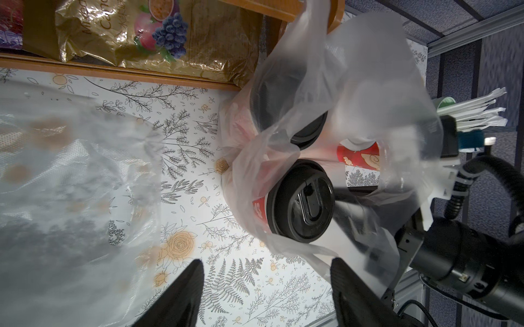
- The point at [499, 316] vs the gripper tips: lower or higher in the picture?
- Lower
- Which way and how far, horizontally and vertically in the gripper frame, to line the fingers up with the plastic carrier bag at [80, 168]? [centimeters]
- Left: 24.5 cm; down: 2.9 cm
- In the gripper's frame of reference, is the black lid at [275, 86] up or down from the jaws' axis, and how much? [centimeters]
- Up: 7.1 cm
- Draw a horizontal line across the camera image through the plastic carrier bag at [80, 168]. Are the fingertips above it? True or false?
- False
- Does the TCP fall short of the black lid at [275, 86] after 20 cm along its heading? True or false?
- False
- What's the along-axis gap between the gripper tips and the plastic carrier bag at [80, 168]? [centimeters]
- 15.4 cm
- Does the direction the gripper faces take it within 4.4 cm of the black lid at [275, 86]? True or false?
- False
